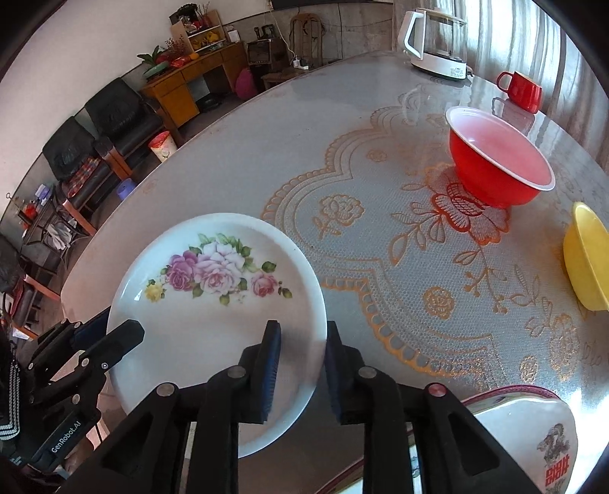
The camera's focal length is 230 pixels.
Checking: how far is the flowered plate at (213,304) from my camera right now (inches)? around 5.8 inches
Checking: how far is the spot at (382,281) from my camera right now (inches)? around 5.5 inches
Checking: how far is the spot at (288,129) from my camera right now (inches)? around 9.4 inches
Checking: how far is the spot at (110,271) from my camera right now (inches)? around 7.5 inches
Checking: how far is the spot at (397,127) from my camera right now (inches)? around 8.4 inches
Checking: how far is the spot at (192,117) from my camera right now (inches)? around 79.5 inches
